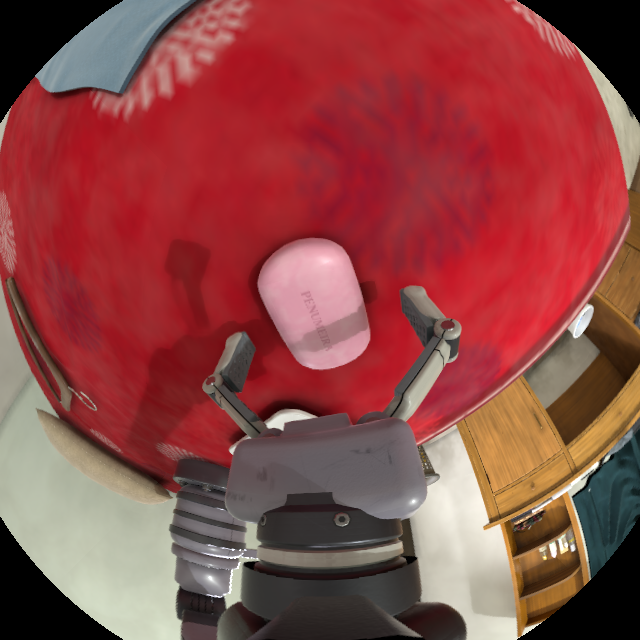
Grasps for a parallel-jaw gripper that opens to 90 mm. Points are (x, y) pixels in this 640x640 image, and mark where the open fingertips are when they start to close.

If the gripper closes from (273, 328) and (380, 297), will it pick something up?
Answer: Yes

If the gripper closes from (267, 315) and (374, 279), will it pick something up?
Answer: Yes

